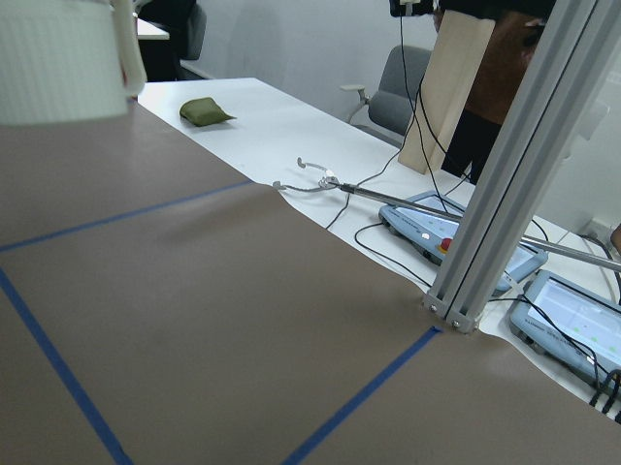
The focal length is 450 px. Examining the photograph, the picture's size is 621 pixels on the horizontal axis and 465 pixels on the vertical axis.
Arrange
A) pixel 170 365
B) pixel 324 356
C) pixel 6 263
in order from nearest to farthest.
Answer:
pixel 170 365
pixel 324 356
pixel 6 263

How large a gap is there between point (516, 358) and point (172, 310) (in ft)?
1.402

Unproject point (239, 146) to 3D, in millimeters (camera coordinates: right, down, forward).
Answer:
(-182, -212, 1126)

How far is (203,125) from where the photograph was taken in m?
1.193

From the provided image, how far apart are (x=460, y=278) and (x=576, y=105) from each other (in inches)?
8.97

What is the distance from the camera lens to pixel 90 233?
2.104ft

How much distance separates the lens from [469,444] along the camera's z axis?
43.9 cm

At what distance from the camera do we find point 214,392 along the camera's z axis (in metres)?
0.439

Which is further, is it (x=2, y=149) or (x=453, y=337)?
(x=2, y=149)

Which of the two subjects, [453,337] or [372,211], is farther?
[372,211]

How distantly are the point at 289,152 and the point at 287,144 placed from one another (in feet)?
0.191

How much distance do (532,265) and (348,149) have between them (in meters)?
0.595

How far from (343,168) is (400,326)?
62.1 cm

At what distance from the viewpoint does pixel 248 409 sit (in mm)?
429

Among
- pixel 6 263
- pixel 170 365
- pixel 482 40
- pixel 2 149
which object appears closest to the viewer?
pixel 170 365

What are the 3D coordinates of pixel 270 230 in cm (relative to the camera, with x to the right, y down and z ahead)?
(-6.8, -0.2, 73.9)

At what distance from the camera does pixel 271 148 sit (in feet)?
3.791

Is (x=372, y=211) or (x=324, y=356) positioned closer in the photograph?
(x=324, y=356)

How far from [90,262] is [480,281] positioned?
0.489 metres

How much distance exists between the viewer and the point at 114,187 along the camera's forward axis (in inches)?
30.67

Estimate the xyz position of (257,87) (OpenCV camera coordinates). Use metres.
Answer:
(-0.209, -0.555, 1.735)

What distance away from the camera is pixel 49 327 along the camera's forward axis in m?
0.473

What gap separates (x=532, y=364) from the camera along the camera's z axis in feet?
1.825
